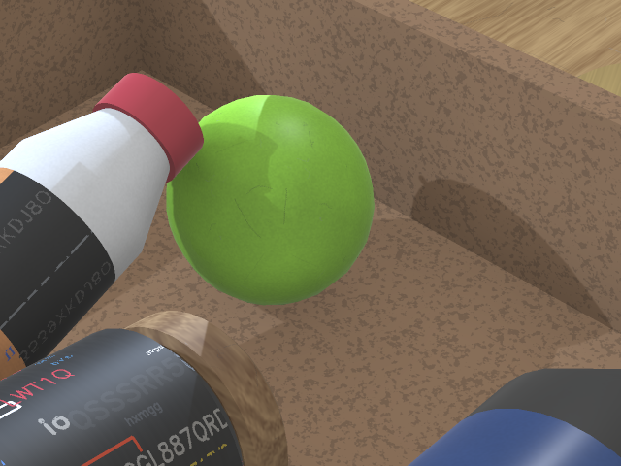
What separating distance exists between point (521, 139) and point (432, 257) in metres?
0.056

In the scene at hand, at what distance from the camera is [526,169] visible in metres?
0.435

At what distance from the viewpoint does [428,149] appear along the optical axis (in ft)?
1.508

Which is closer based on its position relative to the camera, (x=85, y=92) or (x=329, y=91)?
(x=329, y=91)

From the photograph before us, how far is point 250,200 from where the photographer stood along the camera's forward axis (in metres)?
0.405

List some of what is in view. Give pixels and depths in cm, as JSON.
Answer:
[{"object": "bottle", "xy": [82, 210], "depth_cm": 37.2}]

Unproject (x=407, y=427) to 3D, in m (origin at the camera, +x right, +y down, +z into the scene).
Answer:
(0.028, 0.055, 0.409)

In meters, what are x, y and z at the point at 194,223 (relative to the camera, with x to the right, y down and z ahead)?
(-0.034, -0.003, 0.417)

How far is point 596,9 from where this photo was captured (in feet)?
1.952

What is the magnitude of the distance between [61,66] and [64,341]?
122 millimetres

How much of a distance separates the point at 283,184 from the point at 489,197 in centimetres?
7.9

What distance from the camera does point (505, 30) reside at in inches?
22.84

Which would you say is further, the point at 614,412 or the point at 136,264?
the point at 136,264

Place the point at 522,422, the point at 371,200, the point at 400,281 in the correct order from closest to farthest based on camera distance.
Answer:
the point at 522,422
the point at 371,200
the point at 400,281

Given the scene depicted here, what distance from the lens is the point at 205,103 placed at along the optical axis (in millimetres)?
529

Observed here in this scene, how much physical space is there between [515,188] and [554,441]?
0.583ft

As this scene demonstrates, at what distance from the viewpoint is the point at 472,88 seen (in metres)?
0.434

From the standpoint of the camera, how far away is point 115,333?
1.122ft
